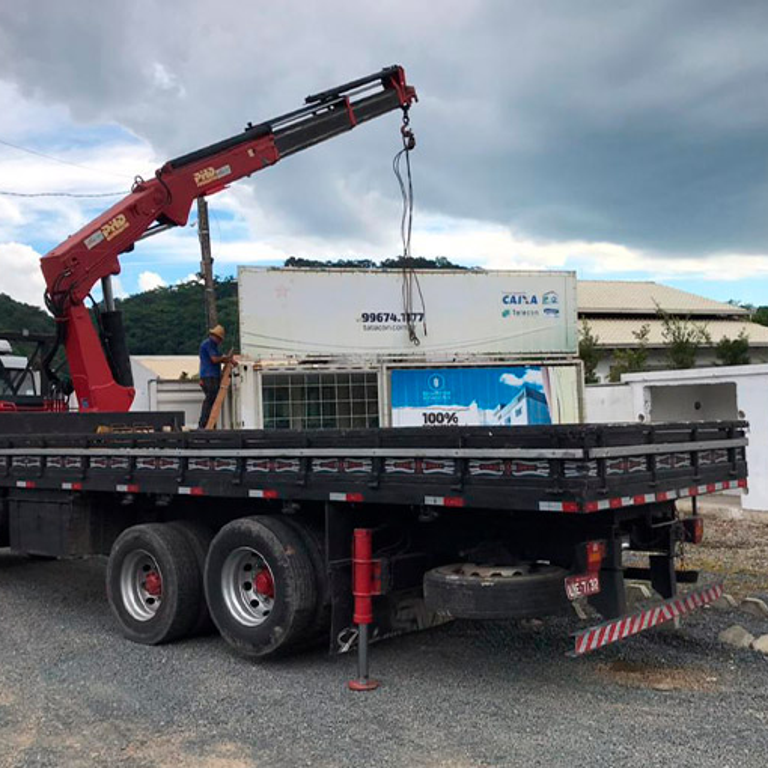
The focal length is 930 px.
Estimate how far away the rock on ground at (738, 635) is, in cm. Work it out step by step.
Edge pixels: (718, 637), (754, 637)
Actual size ≈ 28.6 cm
Size in pixels = 754 − 718 = 36 px
Distance = focal length × actual size / size in pixels = 930 × 28.6 / 36 = 738.8 cm
